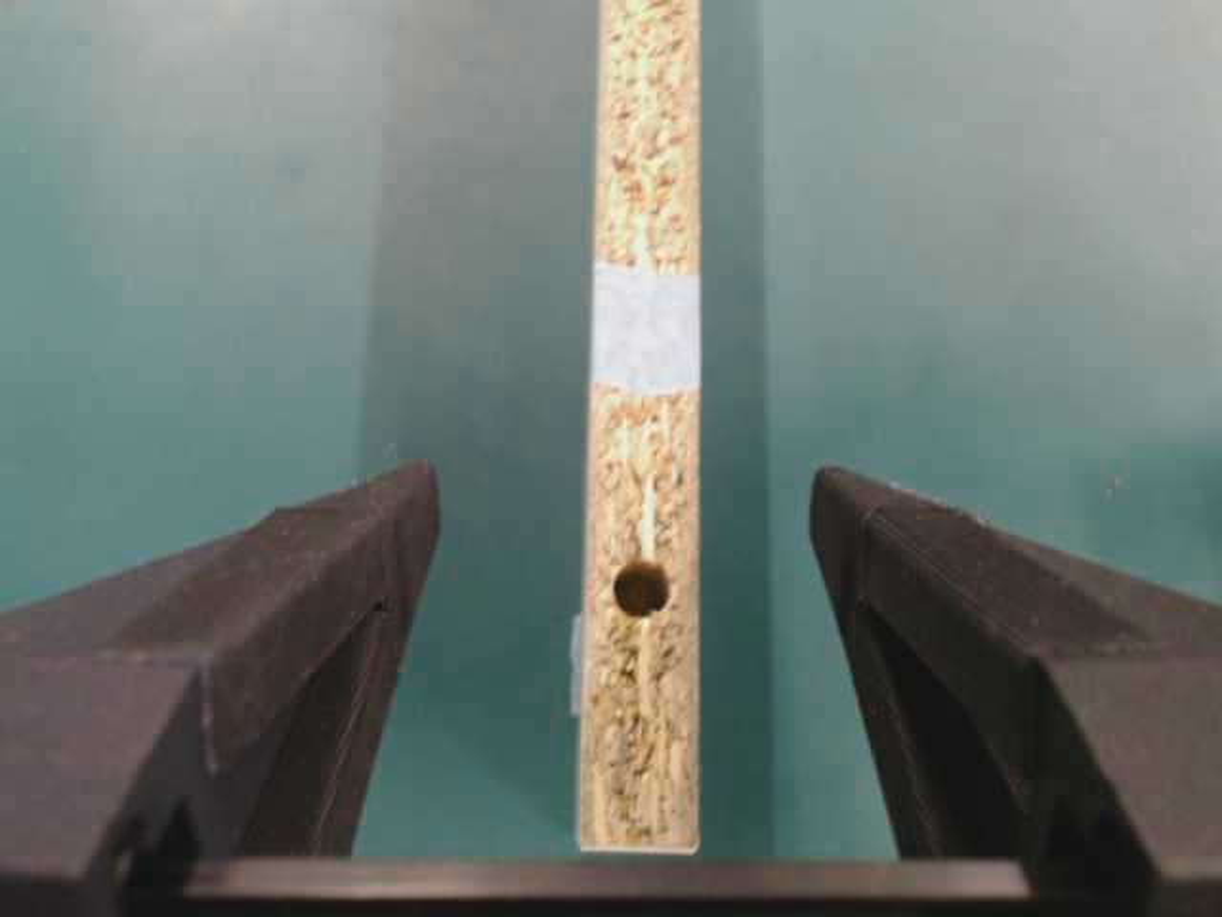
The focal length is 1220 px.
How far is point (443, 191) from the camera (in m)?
0.238
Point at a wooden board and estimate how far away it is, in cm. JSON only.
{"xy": [638, 772], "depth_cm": 15.8}
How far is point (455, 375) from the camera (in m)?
0.228
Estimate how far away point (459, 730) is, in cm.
21.2
